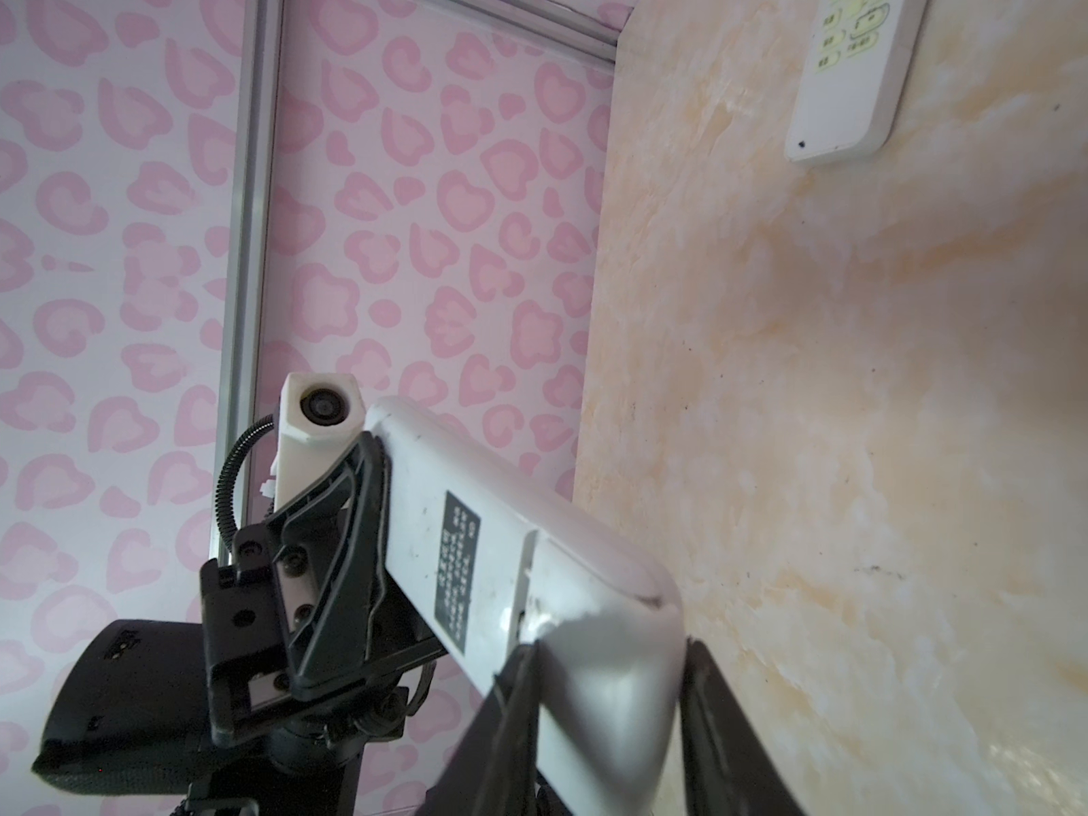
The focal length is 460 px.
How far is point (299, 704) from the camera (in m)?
0.17
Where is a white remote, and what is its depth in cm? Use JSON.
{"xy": [865, 32], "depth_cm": 19.8}
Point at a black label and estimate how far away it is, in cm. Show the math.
Pixel: (457, 548)
Edge pixels: (448, 634), (463, 504)
Apparent size = sqrt((463 - 448)**2 + (634 - 504)**2) = 131 px
Actual size ~ 3.5 cm
Distance = focal length * actual size / apparent size = 460 * 3.5 / 131 = 12.3 cm
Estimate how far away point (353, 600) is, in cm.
15.4
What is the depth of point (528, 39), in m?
0.61
